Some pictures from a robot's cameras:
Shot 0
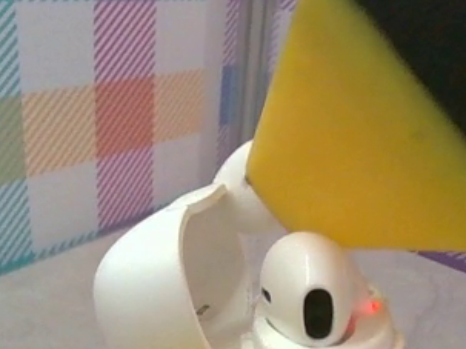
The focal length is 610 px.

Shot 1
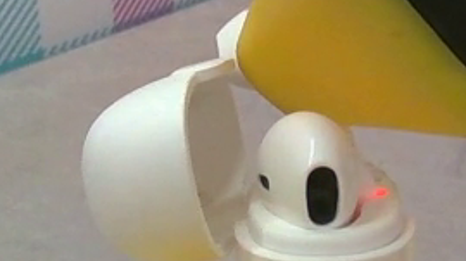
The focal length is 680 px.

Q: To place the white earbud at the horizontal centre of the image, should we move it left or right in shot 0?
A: left
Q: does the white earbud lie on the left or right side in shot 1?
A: right
